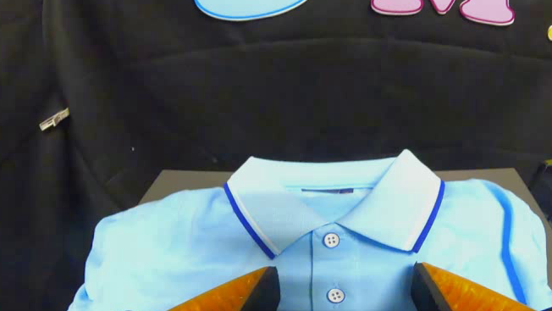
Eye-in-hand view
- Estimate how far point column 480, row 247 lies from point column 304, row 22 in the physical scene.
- 22 inches
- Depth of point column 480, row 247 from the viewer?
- 5 inches
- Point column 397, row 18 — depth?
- 19 inches
